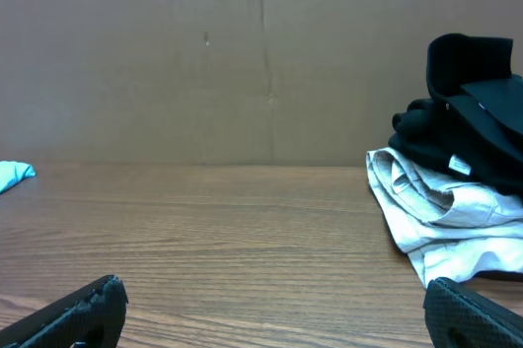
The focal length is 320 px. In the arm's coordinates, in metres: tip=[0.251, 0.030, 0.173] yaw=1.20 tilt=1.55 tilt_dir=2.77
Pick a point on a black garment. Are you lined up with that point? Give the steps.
Black garment: at (506, 121)
Going straight down, the gripper lands: below the image
Error right in the image ~ 0.222 m
Error up in the image ~ 0.231 m
Image right, in the arm's axes = (cos(yaw), sin(yaw)) = (cos(1.20), sin(1.20)) = (0.362, 0.932)
Image up, in the arm's axes = (-sin(yaw), cos(yaw)) = (-0.932, 0.362)
Move = error right * image right + error up * image up = 0.222 * (0.362, 0.932) + 0.231 * (-0.932, 0.362) = (-0.135, 0.291) m
New position = tip + move = (0.251, 0.030) + (-0.135, 0.291) = (0.116, 0.321) m
Distance to move = sqrt((-0.135)**2 + 0.291**2) = 0.321 m
Lined up (within 0.02 m)? 0.321 >= 0.02, so no
